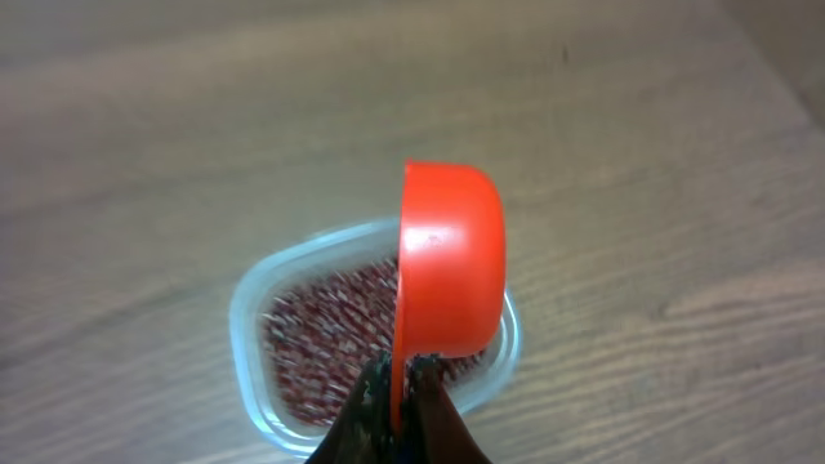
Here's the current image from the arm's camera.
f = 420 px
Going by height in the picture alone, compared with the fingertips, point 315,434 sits lower.
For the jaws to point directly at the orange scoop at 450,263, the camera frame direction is up.
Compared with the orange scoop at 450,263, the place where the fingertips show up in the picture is lower.
